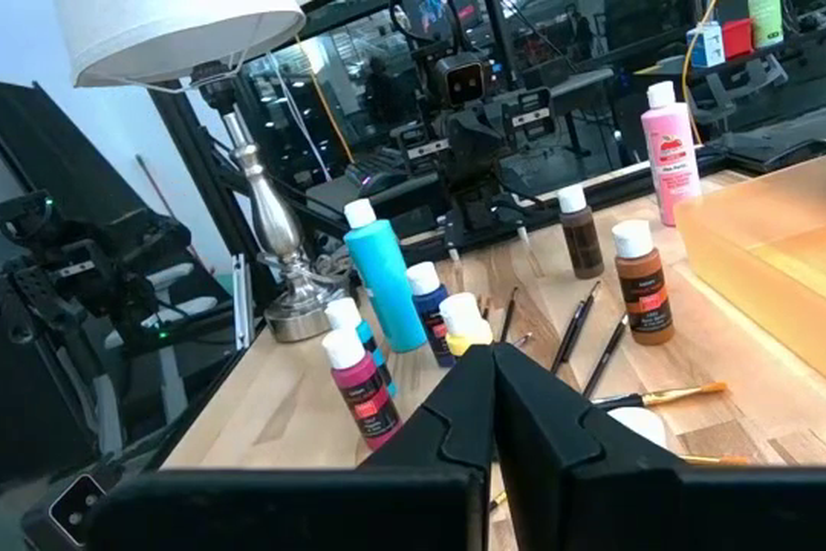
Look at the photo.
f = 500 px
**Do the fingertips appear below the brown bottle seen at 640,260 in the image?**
Yes.

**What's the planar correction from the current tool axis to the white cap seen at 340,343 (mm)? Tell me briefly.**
Shift 93 mm to the left and 121 mm down.

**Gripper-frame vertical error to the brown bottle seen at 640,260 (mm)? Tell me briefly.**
Shift 67 mm down.

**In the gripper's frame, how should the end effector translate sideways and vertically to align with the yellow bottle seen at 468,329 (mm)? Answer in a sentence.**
Move the gripper 2 mm to the right and 106 mm down.

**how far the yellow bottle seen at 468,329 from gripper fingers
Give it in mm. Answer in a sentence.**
The gap between the jaw tips and the yellow bottle seen at 468,329 is about 248 mm.

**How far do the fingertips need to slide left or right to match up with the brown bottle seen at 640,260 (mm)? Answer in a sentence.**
The side-to-side move that centers the gripper on the brown bottle seen at 640,260 is 133 mm to the right.

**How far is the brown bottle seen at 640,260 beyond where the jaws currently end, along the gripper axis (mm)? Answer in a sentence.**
Along where the gripper points, the separation between its tips and the brown bottle seen at 640,260 is 262 mm.

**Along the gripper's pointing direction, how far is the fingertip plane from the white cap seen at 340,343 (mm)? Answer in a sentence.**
Counting only the direction the gripper points, the white cap seen at 340,343 is ahead of the jaw tips by 230 mm.

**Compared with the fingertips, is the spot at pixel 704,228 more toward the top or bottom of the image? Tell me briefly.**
The spot at pixel 704,228 is closer to the top edge than the fingertips.

